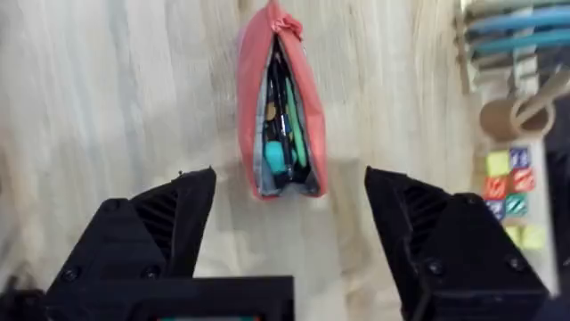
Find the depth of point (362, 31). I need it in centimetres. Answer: Approximately 43.2 centimetres.
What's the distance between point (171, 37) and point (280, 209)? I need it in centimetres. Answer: Looks like 26.0 centimetres.
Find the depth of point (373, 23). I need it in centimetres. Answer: The camera is 43.3 centimetres from point (373, 23).
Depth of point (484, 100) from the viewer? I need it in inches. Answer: Maybe 17.8 inches.
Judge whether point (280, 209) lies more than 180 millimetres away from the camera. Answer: Yes.
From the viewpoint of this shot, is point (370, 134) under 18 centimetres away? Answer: No.
